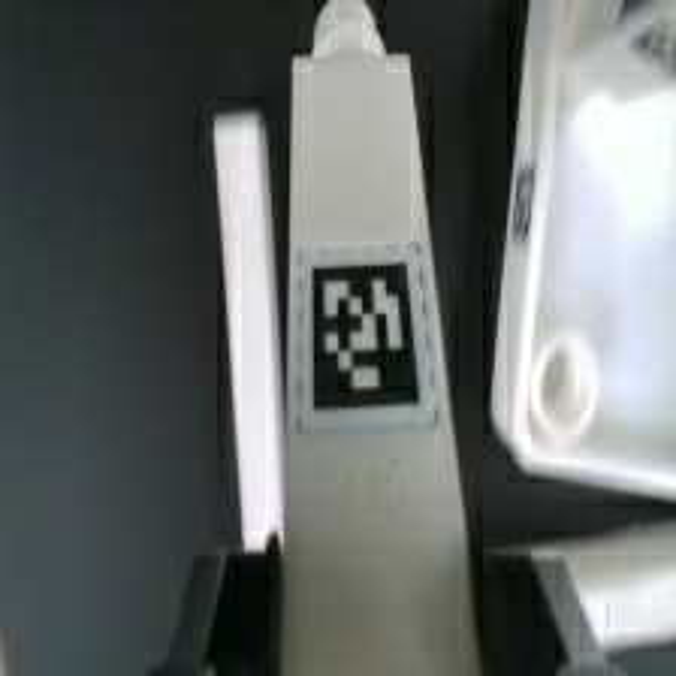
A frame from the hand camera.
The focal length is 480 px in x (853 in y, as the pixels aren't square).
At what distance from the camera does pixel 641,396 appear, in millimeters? Looks like 269 mm.
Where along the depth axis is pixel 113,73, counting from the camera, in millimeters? 248 mm or so.
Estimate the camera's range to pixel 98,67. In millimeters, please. The depth is 247 mm.
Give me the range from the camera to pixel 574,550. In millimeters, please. Its depth is about 276 mm.
